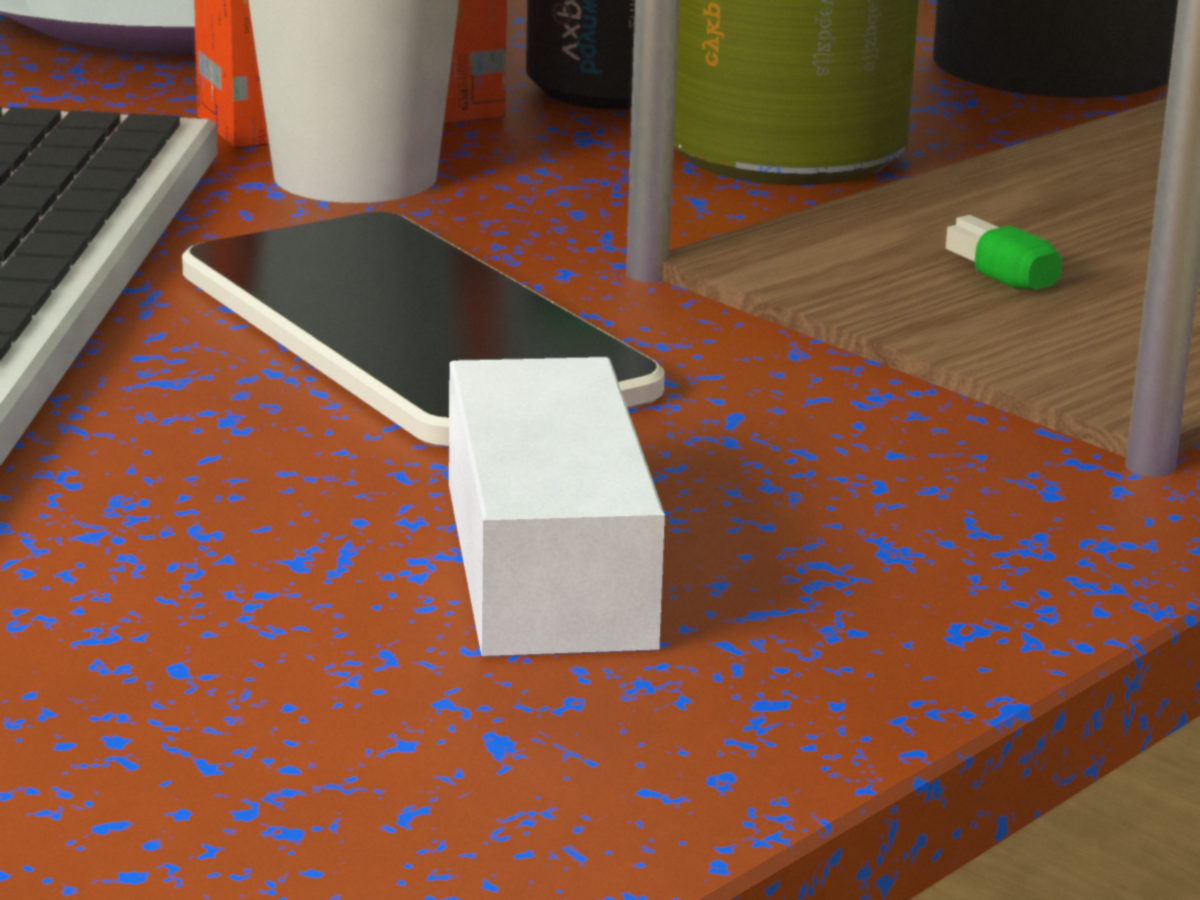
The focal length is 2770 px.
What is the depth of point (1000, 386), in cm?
71.5
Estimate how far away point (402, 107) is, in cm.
84.0
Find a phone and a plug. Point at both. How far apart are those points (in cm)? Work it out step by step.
Phone: at (398, 312), depth ≈ 74.4 cm
Plug: at (1005, 253), depth ≈ 77.7 cm
Offset in the image plane ≈ 16.9 cm
Depth offset = 77.7 − 74.4 = 3.3 cm
Total distance = √(offset in the image plane² + depth offset²) = √(16.9² + 3.3²) = 17.2 cm
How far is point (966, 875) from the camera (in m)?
1.945
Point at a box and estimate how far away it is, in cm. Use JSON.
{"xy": [553, 508], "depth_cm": 57.4}
